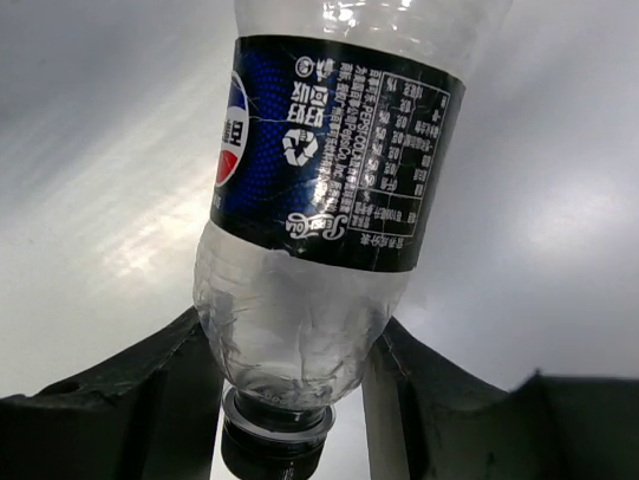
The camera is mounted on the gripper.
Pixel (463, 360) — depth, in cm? Somewhere near 17.9 centimeters.
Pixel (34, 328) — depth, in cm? Somewhere near 18.1 centimeters.
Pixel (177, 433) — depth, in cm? Somewhere near 9.2 centimeters.
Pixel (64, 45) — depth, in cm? Somewhere near 16.2 centimeters.
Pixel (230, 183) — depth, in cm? Somewhere near 10.2 centimeters.
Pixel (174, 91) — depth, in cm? Somewhere near 16.4 centimeters.
